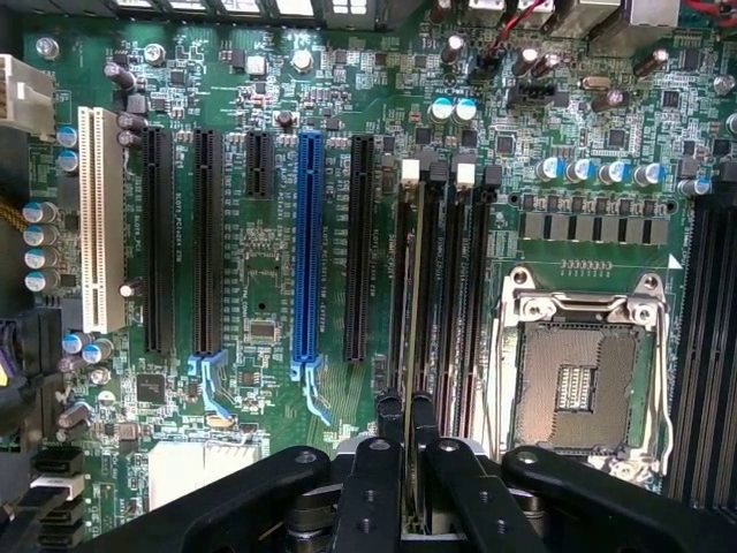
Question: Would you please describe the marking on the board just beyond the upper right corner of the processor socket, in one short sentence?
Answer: There is a small white triangle printed on the board there.

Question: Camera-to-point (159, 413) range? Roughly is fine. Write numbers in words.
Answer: Twenty centimetres.

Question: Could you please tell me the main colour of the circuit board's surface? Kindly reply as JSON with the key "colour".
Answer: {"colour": "green"}

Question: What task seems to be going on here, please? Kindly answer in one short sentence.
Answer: The gripper seems to be inserting or removing a memory stick in a computer motherboard.

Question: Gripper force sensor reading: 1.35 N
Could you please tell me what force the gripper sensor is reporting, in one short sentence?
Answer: The gripper force sensor is reporting 1.35 N.

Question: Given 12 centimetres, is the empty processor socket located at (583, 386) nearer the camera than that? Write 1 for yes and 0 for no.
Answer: 0

